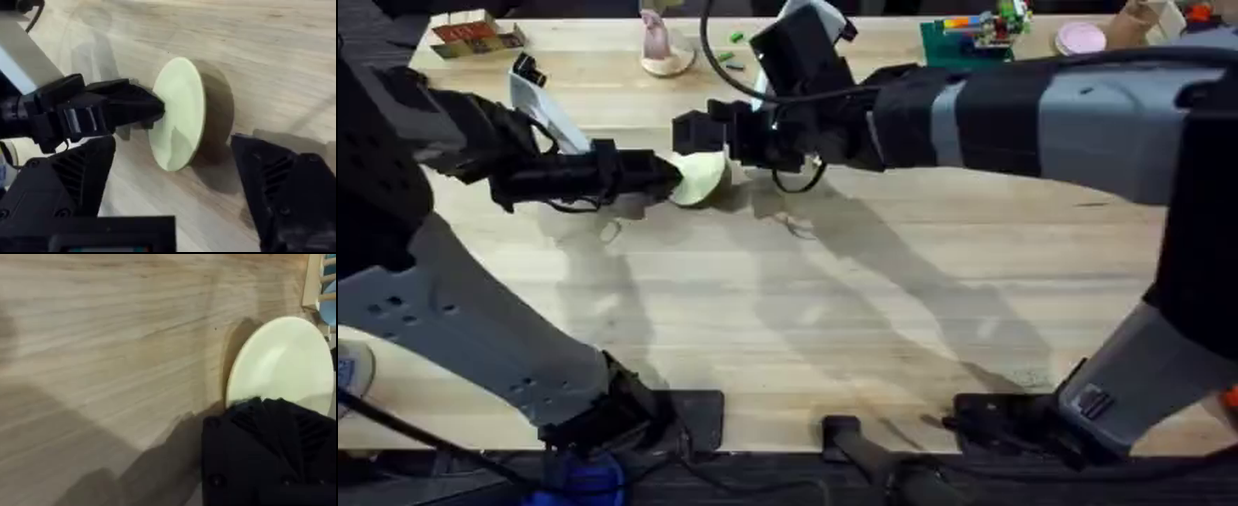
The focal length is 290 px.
- Which lies at the greater depth: the plate at (x=281, y=365) or the point at (x=88, y=356)?
- The plate at (x=281, y=365)
- What's the difference between how far the point at (x=174, y=303) is and how far the point at (x=1, y=360) is from the camera (cm)?
- About 5.9 centimeters
- Please report the distance between the lens and the point at (x=181, y=475). I need it in cm.
- About 15.8 centimeters
- What's the as-the-crow-flies distance from the point at (x=174, y=303) to the plate at (x=281, y=365) (cm)?
- About 9.7 centimeters
- For this image, determine the depth of the point at (x=21, y=267). I need it in cm.
- About 9.8 centimeters
- Is the point at (x=16, y=484) nearer to the point the photo was taken from than the point at (x=196, y=454)? Answer yes or no.
- Yes
